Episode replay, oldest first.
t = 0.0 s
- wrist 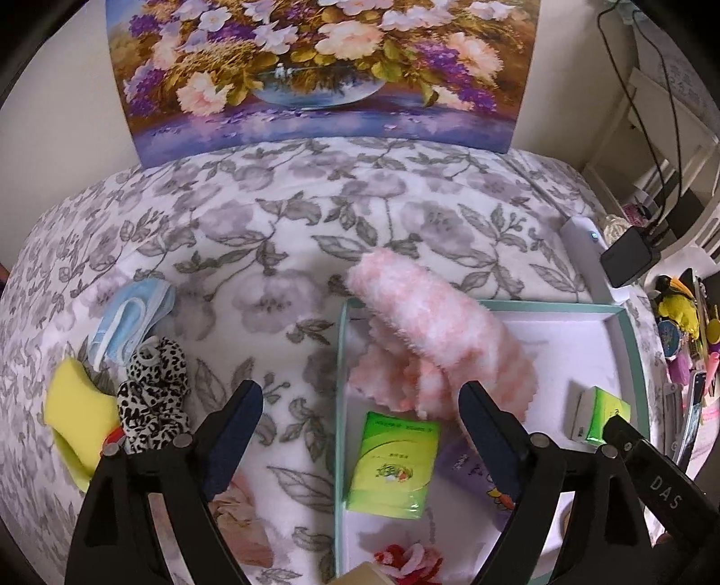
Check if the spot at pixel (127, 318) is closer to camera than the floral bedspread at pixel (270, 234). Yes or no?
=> Yes
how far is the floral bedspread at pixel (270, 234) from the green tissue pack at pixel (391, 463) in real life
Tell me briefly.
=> 217 mm
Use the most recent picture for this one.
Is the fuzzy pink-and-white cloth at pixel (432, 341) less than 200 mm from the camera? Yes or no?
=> Yes
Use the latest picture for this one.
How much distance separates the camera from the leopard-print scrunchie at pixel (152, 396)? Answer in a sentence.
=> The depth is 146 mm.
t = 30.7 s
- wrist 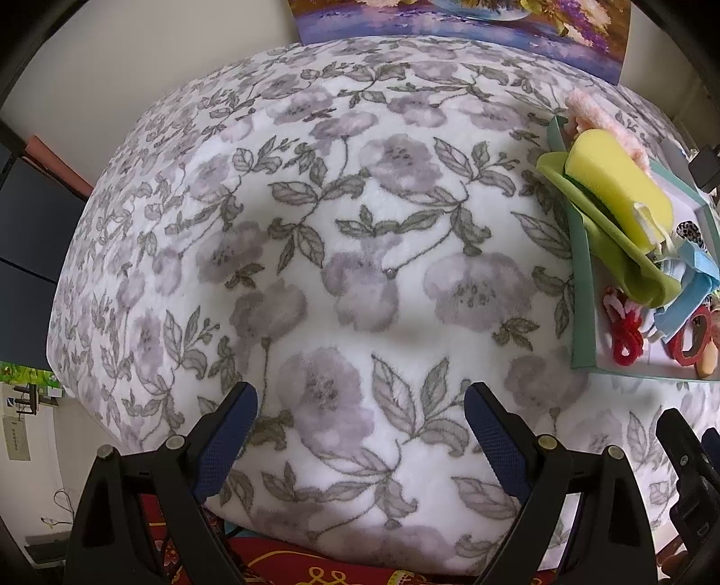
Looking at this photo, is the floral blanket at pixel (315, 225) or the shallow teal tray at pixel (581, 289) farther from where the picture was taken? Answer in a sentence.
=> The floral blanket is deeper.
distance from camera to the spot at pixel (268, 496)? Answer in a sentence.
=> That's 164 mm.
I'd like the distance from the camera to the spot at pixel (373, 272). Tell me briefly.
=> Looks like 192 mm.
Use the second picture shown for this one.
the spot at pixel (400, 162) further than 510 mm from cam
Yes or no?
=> No
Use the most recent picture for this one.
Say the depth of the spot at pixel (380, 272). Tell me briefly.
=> Maybe 191 mm.
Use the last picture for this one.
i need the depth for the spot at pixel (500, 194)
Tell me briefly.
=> 188 mm, roughly.
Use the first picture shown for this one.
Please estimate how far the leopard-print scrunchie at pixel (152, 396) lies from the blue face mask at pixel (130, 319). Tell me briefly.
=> Estimated: 68 mm.
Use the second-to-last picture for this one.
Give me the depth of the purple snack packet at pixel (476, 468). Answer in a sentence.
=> It's roughly 146 mm from the lens.
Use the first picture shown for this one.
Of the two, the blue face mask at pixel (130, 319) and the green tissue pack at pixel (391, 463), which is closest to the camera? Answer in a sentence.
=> The green tissue pack is in front.
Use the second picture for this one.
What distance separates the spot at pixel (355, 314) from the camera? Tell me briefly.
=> Looks like 187 mm.
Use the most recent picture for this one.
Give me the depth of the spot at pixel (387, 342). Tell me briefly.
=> 178 mm from the camera.
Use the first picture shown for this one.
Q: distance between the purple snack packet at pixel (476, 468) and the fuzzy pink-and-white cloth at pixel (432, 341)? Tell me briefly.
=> Roughly 95 mm in a straight line.
